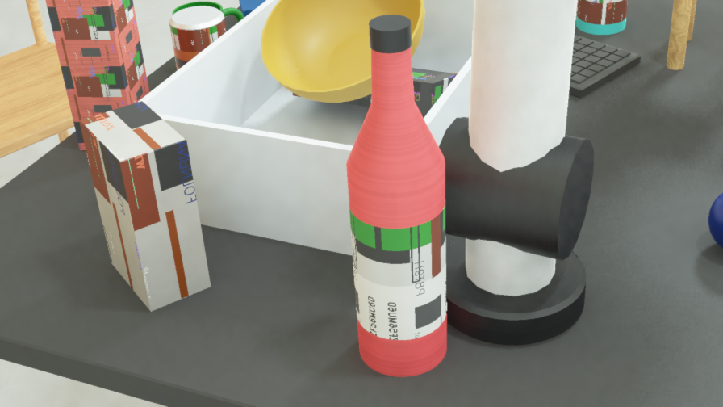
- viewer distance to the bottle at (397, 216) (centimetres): 77.5
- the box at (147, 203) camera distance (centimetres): 89.9
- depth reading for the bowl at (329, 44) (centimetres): 123.4
